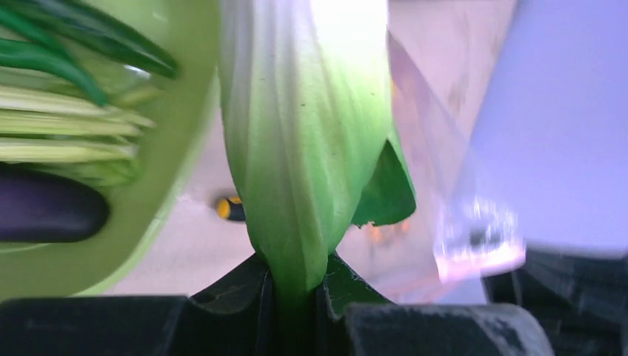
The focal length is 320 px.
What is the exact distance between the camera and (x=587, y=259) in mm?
251

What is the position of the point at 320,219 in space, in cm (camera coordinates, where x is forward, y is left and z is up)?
(8.6, -0.1, -1.1)

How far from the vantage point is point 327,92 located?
8.0 centimetres

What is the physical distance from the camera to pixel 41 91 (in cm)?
21.7

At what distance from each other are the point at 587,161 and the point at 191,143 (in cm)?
81.7

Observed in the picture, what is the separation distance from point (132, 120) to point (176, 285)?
0.655 feet

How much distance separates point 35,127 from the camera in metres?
0.207

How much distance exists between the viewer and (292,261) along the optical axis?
8.9 cm

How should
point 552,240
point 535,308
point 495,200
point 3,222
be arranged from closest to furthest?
point 3,222 < point 535,308 < point 552,240 < point 495,200

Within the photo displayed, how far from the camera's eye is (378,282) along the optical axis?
69.4cm

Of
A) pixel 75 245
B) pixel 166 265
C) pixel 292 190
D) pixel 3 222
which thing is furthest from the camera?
pixel 166 265

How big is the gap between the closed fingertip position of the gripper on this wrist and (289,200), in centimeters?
6.7

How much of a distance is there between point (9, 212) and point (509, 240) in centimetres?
34.1

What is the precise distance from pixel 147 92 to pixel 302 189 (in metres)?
0.246

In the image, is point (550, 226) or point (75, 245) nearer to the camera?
point (75, 245)

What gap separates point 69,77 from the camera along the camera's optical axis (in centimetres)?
22.3

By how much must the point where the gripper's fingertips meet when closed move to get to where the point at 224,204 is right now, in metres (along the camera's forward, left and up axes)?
(0.201, 0.096, -0.003)

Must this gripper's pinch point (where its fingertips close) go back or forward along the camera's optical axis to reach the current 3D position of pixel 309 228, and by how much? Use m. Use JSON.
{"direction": "back", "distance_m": 0.062}

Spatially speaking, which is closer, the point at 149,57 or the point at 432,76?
the point at 149,57

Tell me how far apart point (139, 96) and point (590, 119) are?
86.1 centimetres

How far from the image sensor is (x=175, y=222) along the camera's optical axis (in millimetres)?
336

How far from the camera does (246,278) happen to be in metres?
0.085

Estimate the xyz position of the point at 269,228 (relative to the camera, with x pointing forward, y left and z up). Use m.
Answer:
(0.089, 0.014, -0.013)

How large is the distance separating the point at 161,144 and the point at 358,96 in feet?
0.732

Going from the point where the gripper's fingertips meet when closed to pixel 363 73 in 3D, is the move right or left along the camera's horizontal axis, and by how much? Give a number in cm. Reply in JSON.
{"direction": "right", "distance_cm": 2.0}

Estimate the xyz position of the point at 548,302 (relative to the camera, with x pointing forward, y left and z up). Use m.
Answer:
(0.259, -0.189, -0.100)

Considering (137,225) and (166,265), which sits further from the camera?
(166,265)
